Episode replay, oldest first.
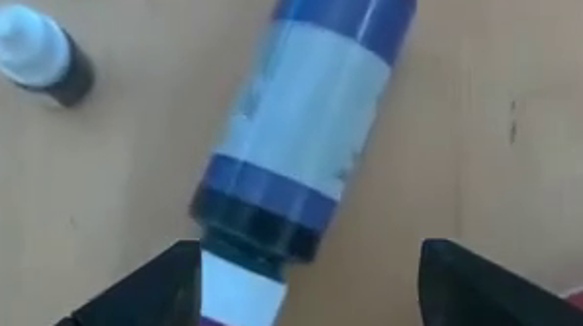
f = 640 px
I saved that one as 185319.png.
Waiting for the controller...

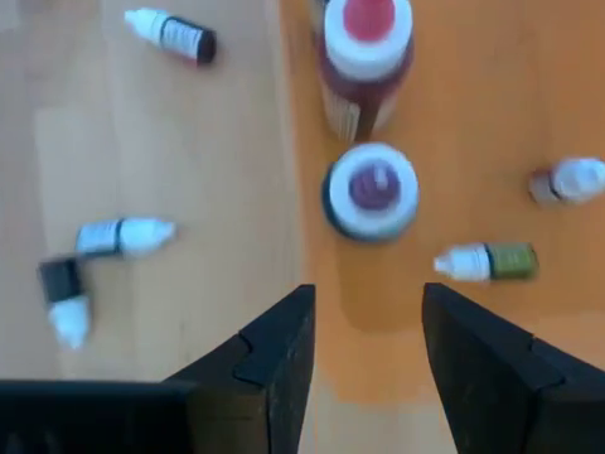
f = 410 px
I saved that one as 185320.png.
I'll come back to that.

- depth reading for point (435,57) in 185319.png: 189 mm
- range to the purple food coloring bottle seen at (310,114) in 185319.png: 150 mm
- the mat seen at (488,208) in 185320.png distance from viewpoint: 214 mm
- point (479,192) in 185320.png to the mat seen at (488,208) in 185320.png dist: 10 mm
